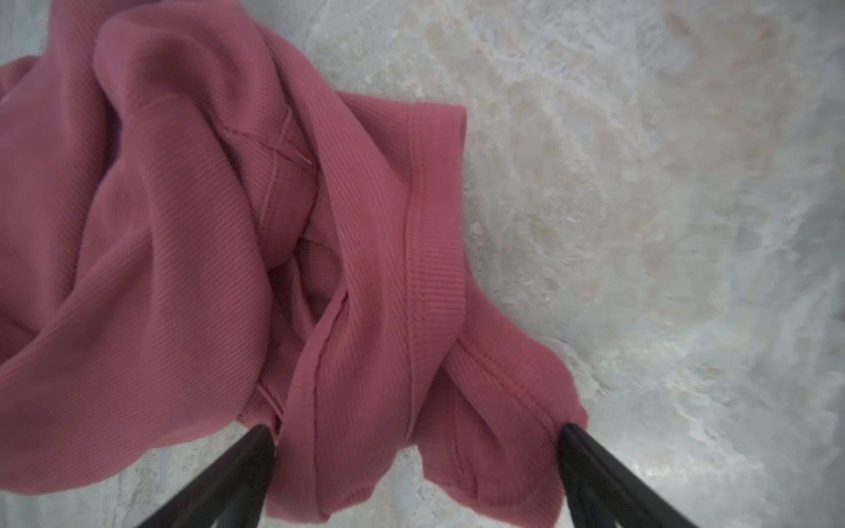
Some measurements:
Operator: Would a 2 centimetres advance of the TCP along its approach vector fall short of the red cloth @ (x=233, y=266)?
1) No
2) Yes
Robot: 2
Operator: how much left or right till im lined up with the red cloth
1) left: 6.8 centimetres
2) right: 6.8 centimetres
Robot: 1
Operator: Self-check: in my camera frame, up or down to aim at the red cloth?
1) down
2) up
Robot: 2
